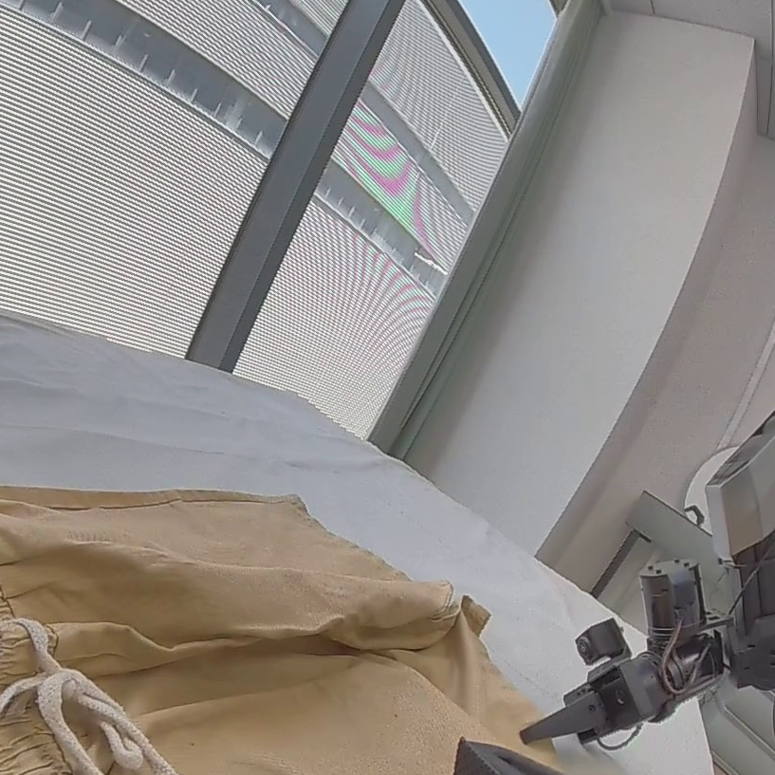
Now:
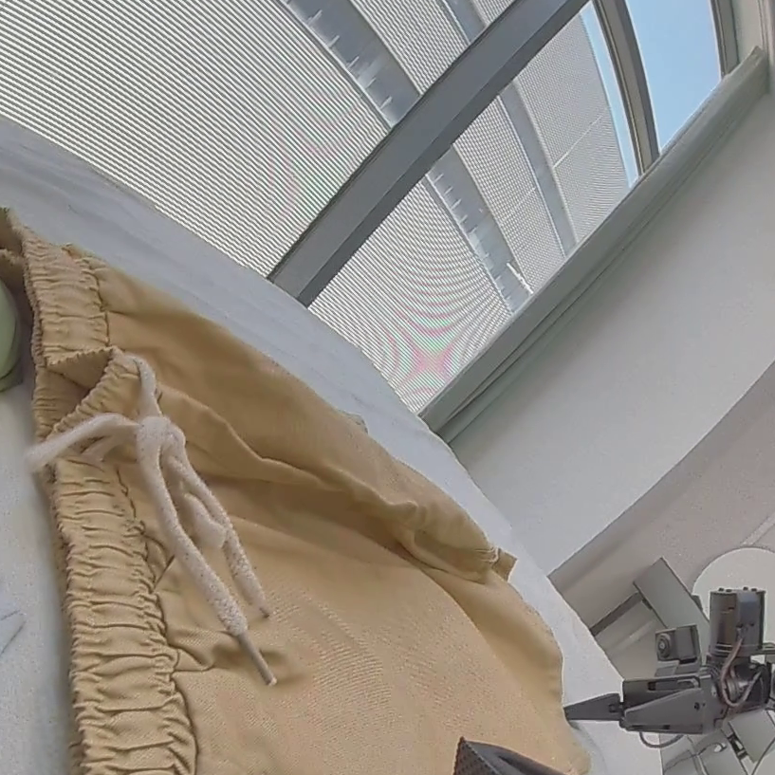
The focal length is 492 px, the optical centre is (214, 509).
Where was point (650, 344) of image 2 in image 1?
[567, 296]
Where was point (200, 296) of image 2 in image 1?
[111, 431]
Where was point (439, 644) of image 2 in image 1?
[396, 739]
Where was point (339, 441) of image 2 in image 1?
[242, 600]
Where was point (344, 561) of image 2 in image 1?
[284, 694]
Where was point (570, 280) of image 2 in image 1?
[473, 261]
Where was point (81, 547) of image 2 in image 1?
out of view
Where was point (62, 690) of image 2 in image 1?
out of view
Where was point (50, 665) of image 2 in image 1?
out of view
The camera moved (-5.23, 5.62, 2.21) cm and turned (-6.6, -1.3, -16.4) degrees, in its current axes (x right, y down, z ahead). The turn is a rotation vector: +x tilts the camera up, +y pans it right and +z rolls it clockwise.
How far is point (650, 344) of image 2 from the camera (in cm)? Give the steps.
In image 1: (567, 296)
Lens distortion: too large to triangulate
Depth by eye ≈ 154.1 cm
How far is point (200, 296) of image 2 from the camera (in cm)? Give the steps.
In image 1: (111, 431)
Lens distortion: too large to triangulate
Depth by eye ≈ 52.5 cm
